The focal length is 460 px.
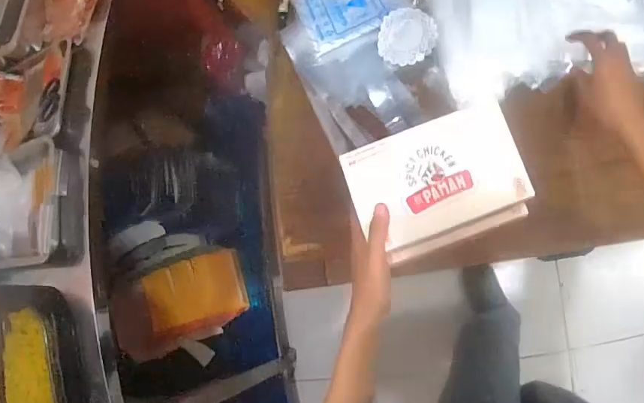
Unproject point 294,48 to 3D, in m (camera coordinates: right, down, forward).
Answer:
(-0.049, -0.214, 0.642)

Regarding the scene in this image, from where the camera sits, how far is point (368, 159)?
1.535ft

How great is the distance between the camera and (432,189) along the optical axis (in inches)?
17.47

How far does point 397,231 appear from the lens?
1.493ft

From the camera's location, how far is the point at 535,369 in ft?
3.95

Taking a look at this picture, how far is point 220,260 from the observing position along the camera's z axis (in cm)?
134.0

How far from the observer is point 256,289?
4.622 ft

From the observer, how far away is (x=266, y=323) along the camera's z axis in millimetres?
1414

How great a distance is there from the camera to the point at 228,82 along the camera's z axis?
56.90 inches

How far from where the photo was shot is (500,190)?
1.397 feet

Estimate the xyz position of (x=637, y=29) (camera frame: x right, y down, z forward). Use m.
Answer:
(0.396, -0.237, 0.475)

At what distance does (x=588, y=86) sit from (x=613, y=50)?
0.05m

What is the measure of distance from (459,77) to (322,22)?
0.21 metres

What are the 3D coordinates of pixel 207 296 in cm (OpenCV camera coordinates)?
(-35.0, 26.9, 132.4)

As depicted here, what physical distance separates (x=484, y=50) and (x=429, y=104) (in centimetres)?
10.2
